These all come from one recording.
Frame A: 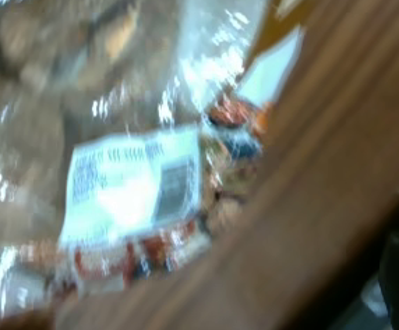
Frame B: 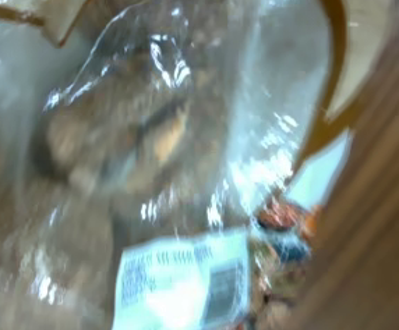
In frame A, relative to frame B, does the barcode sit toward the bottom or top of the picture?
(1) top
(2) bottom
1
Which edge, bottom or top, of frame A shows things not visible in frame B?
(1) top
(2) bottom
2
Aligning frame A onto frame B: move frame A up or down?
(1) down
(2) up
1
